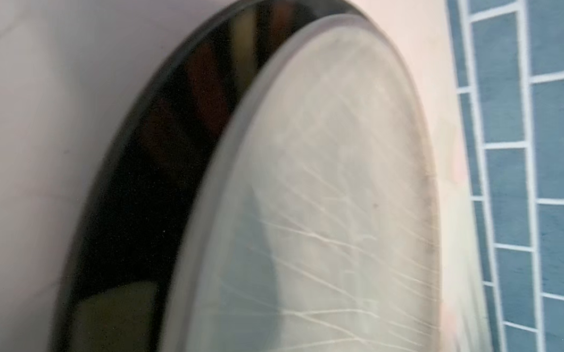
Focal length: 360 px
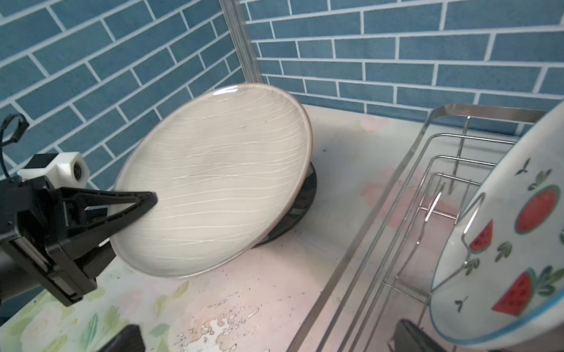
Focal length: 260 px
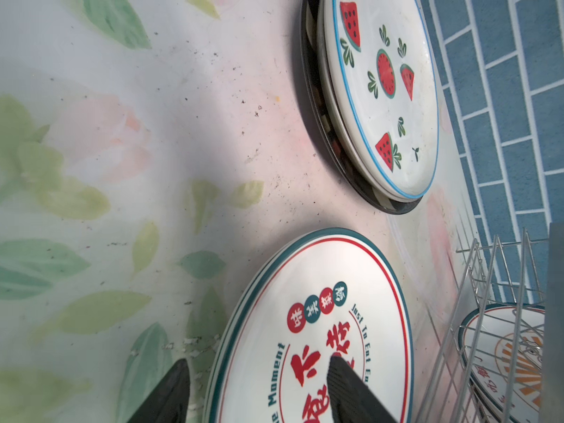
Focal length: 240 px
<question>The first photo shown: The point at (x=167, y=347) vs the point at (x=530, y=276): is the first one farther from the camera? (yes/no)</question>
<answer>no</answer>
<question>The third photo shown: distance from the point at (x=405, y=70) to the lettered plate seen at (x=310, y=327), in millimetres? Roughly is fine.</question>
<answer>Close to 271 mm.</answer>
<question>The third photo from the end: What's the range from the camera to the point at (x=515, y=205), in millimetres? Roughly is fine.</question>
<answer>Around 422 mm.</answer>
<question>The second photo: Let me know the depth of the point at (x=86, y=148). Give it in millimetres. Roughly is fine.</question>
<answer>About 473 mm.</answer>
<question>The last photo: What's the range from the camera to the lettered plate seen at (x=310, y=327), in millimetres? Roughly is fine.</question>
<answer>Somewhere near 164 mm.</answer>
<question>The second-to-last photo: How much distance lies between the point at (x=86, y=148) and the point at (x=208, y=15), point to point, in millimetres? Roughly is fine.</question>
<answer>My estimate is 385 mm.</answer>
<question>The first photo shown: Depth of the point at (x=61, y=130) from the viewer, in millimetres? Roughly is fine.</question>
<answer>The depth is 87 mm.</answer>
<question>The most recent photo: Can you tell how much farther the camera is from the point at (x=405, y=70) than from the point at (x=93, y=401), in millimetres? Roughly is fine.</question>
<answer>My estimate is 192 mm.</answer>
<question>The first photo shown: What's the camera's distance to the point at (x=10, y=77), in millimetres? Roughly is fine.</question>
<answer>The depth is 78 mm.</answer>
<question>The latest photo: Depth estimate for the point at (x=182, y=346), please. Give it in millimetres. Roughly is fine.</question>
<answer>118 mm, roughly.</answer>
